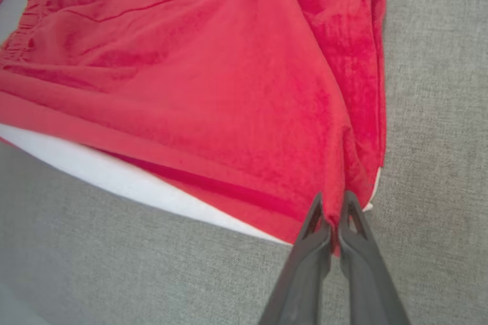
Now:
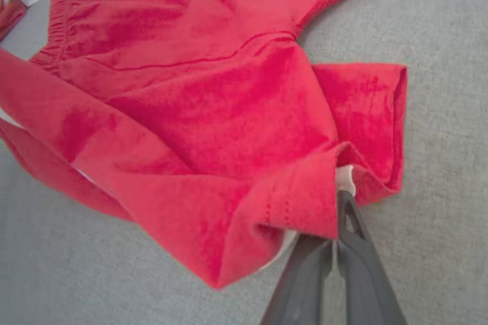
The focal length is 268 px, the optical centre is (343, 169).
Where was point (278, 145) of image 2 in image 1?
[260, 64]
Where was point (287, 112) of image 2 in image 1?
[267, 30]
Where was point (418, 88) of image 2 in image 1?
out of view
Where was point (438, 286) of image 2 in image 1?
[430, 178]
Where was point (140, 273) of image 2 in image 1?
[134, 208]
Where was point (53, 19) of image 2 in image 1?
out of view
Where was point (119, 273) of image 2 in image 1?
[114, 211]
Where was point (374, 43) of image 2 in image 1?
out of view
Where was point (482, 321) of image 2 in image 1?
[477, 206]
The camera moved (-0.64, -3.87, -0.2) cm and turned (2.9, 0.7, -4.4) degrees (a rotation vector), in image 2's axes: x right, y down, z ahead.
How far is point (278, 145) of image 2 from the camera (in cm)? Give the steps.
Same point in image 1: (260, 64)
Lens distortion: small
With the camera's turn undone = (260, 64) rotated by (-2.9, -0.7, 4.4) degrees = (266, 73)
Parallax in y = 73 - 145 = -72 px
Pixels from centre = 73 - 169 = -96 px
Depth = (focal length * move down - pixels from centre * move ahead) / parallax = (268 * (-3.87) - (-96) * (-0.2)) / (-72) = (-1037.16 - 19.2) / (-72) = -1056.36 / (-72) = 14.7 cm
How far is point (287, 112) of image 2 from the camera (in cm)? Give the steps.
Same point in image 1: (267, 30)
Lens distortion: small
With the camera's turn undone = (267, 30) rotated by (-2.9, -0.7, 4.4) degrees = (276, 41)
Parallax in y = 41 - 112 = -71 px
Pixels from centre = 41 - 169 = -128 px
Depth = (focal length * move down - pixels from centre * move ahead) / parallax = (268 * (-3.87) - (-128) * (-0.2)) / (-71) = (-1037.16 - 25.6) / (-71) = -1062.76 / (-71) = 15.0 cm
